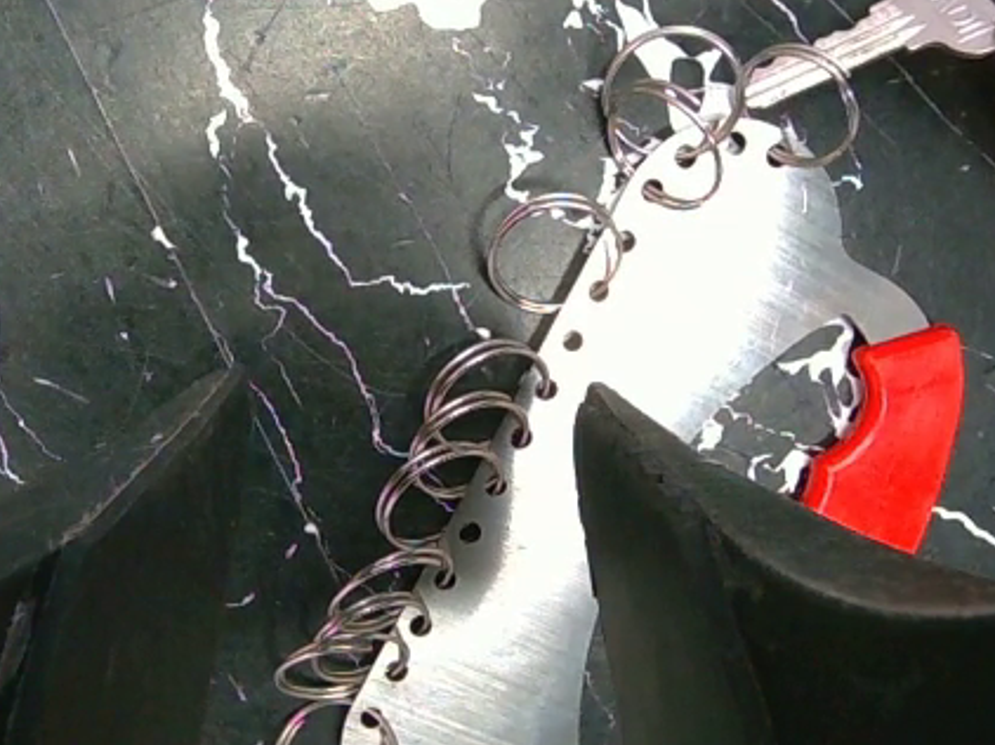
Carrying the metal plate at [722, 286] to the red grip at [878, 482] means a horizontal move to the right in the frame.
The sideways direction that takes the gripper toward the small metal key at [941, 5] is right.
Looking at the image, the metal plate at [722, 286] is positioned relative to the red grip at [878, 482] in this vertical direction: up.
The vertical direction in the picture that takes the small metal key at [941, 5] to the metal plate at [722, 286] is down.
